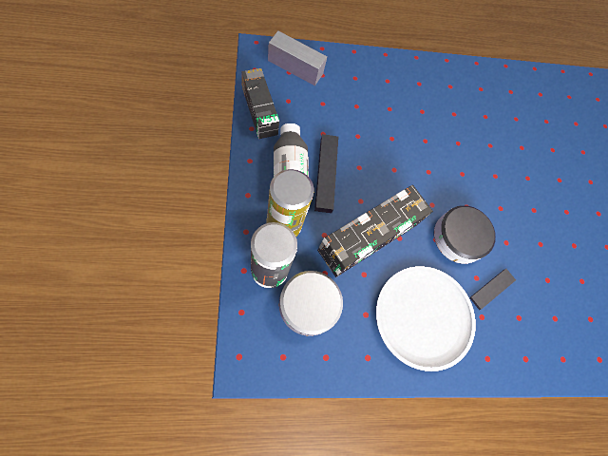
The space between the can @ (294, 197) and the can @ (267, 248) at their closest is 1.9 cm.
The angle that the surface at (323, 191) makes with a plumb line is 89°.
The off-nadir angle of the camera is 20°.
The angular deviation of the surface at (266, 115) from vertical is 90°.
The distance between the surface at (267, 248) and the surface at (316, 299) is 12.8 cm.
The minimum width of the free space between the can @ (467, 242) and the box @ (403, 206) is 2.7 cm.
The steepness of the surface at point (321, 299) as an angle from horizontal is 0°.
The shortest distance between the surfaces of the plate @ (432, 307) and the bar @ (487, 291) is 0.9 cm.
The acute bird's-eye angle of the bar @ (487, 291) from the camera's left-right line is 36°.
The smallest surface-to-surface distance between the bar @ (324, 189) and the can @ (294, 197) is 2.6 cm.
